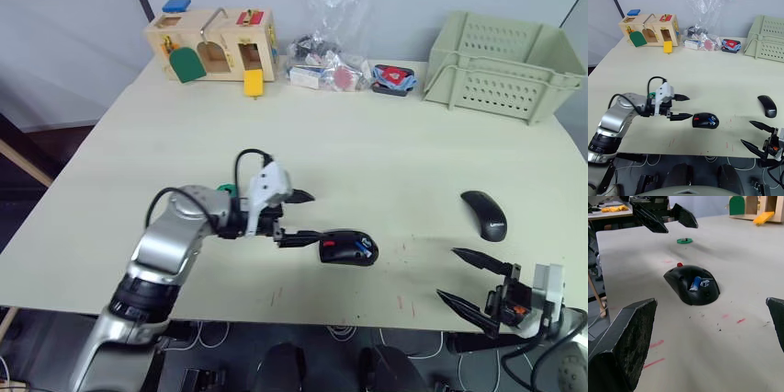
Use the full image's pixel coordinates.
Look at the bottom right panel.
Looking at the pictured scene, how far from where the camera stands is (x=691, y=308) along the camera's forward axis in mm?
211

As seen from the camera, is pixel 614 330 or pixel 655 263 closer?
pixel 614 330

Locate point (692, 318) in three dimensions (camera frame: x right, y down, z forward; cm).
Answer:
(0.8, 3.0, 19.4)

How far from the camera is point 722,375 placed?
0.13 meters

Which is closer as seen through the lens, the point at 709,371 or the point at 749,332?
the point at 709,371

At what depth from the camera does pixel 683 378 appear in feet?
0.43

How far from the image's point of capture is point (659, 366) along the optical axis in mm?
144

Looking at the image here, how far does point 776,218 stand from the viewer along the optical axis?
568 millimetres

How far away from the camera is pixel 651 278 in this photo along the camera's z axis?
296mm

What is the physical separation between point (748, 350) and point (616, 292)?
0.698ft

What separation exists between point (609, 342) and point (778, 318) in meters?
0.08

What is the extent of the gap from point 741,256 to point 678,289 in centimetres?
19.5

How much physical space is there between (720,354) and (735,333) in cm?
3.3

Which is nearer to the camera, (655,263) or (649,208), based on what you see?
(649,208)

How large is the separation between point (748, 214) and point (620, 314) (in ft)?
2.52

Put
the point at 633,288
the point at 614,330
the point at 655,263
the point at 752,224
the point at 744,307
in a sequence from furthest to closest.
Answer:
the point at 752,224 > the point at 655,263 > the point at 633,288 > the point at 744,307 > the point at 614,330

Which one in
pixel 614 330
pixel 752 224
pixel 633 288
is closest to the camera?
pixel 614 330

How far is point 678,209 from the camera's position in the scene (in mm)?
307

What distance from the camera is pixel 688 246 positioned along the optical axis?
0.45 metres

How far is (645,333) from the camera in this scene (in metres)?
0.08

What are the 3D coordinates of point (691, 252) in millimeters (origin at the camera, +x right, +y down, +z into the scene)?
(14, -104, 402)

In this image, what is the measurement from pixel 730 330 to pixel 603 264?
333mm

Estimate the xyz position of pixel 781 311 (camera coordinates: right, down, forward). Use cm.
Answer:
(5.2, 0.9, 8.3)
